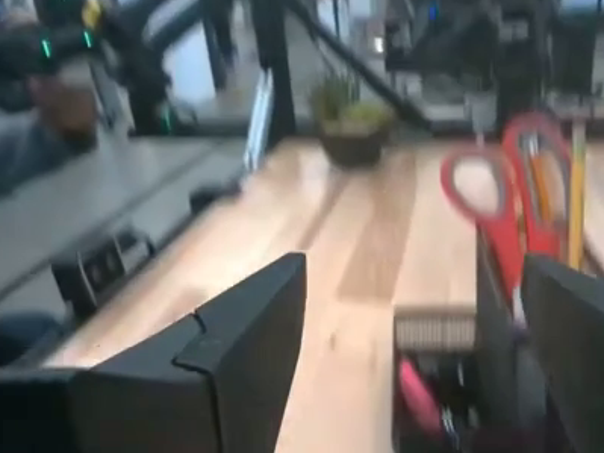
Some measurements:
Question: How far is the scissors from where the fingertips are?
(A) 39.9 cm
(B) 27.3 cm
(C) 12.8 cm
(D) 18.7 cm
Answer: (D)

Question: Left of the end effector or right of it, where's the yellow pencil?
(A) left
(B) right
Answer: (B)

Question: Estimate the distance between the camera and the yellow pencil.
(A) 7.1 cm
(B) 13.6 cm
(C) 26.1 cm
Answer: (C)

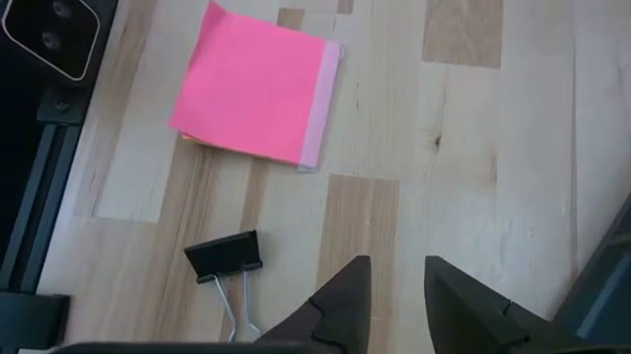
Question: How far is the binder clip from where the fingertips are?
(A) 7.0 cm
(B) 4.5 cm
(C) 10.8 cm
Answer: (C)

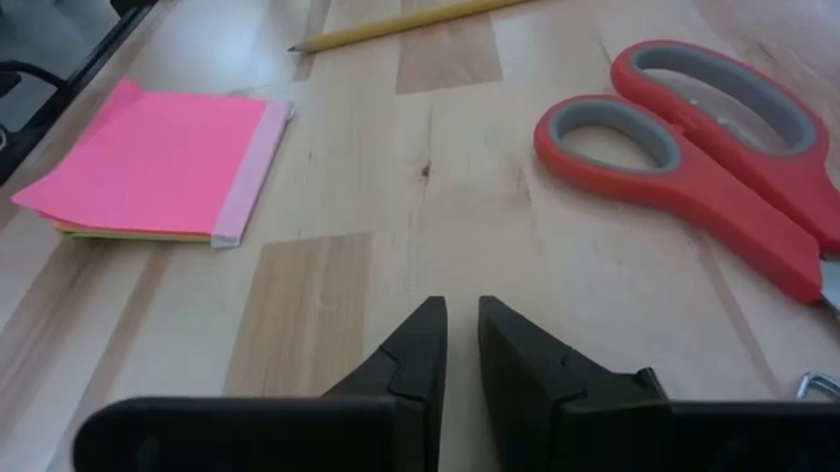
Question: How far is the scissors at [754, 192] from where the fingertips are?
(A) 8.4 cm
(B) 3.9 cm
Answer: (A)

